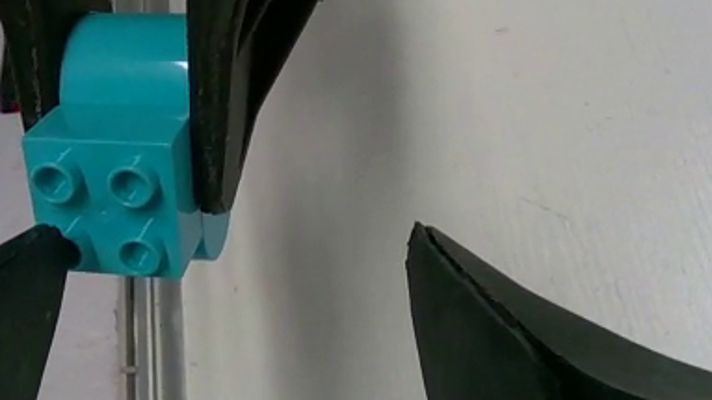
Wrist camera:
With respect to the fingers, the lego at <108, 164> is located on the left.
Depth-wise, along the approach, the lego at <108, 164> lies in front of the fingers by 1.0 cm.
